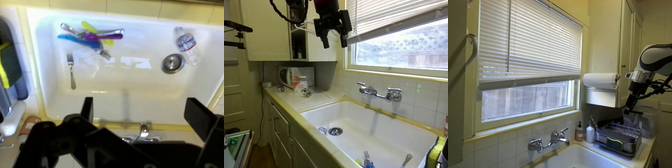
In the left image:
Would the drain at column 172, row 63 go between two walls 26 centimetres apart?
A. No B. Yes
B
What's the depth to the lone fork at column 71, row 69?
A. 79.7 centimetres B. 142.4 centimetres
A
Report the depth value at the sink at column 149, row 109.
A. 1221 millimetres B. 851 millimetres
B
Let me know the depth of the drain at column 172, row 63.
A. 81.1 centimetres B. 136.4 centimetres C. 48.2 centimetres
A
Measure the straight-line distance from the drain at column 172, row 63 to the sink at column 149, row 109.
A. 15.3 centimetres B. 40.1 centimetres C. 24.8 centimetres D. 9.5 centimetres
C
